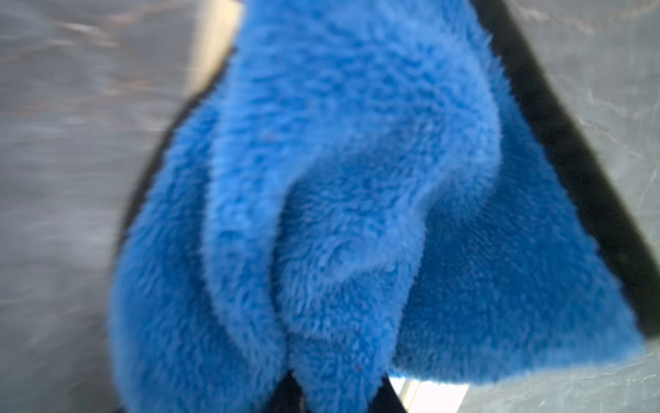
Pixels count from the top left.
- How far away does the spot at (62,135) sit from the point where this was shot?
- 3.2 in.
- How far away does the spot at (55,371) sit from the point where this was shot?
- 3.9 in.
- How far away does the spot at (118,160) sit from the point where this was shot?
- 3.4 in.
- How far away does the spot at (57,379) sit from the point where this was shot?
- 3.9 in.
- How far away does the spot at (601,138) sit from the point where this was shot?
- 5.9 in.
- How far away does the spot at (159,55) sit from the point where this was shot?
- 3.2 in.
